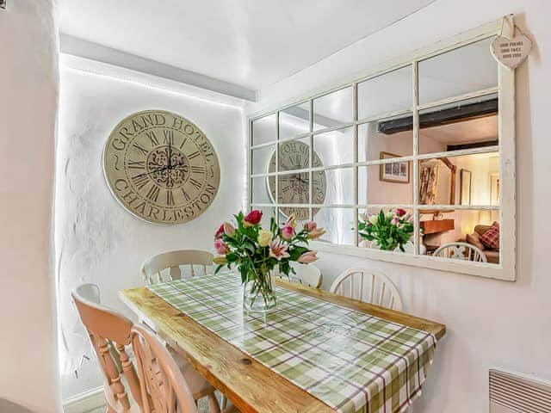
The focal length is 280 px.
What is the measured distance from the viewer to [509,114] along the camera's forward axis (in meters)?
1.12

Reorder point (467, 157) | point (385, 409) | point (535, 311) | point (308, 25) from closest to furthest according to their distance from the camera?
point (385, 409) < point (535, 311) < point (467, 157) < point (308, 25)

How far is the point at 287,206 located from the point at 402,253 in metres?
0.99

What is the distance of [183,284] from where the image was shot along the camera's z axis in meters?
1.75

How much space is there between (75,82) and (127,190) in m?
0.75

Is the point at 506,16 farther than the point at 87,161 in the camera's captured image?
No

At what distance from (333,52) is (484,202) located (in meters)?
1.28

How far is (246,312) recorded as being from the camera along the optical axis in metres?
1.31

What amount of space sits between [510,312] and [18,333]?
198 cm

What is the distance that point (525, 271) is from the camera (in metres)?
1.08

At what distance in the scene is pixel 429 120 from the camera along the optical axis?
54.6 inches

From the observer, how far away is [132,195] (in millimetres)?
1968

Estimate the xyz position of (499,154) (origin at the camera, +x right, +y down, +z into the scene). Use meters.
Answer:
(0.91, -0.21, 1.15)

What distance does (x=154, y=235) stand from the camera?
2.09m

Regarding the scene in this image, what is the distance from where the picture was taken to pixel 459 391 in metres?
1.25

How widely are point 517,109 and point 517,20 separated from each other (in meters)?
0.36

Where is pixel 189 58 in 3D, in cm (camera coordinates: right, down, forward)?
(-60, -103, 197)

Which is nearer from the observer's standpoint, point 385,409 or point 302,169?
point 385,409

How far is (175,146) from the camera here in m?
2.16

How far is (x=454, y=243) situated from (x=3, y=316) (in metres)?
1.93

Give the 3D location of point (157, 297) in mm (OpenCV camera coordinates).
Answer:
(-640, 494, 1541)

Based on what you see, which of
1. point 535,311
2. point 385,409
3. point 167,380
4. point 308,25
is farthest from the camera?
point 308,25

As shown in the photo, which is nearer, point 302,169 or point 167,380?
point 167,380
